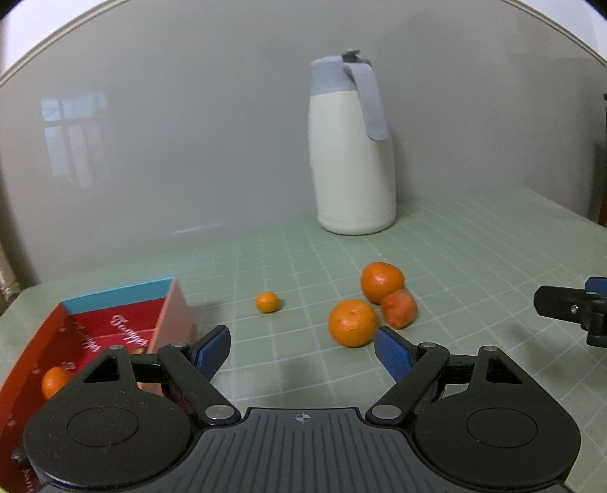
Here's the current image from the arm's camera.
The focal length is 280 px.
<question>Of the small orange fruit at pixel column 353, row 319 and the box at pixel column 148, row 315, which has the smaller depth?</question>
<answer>the small orange fruit</answer>
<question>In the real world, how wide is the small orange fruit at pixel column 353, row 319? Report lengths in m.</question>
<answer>0.04 metres</answer>
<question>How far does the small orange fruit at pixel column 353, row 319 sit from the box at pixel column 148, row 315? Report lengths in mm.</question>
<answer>212 millimetres</answer>
